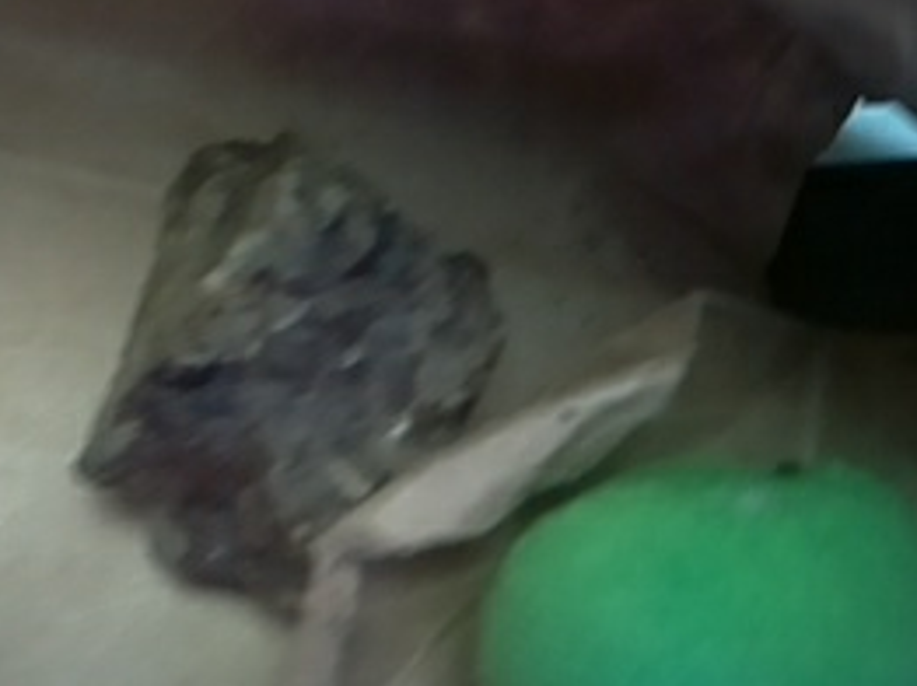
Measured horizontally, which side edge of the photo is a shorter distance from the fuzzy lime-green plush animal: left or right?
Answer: right
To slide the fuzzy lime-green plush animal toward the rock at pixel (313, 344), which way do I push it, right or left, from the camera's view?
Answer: left
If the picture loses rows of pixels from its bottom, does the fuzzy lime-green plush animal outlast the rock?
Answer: no
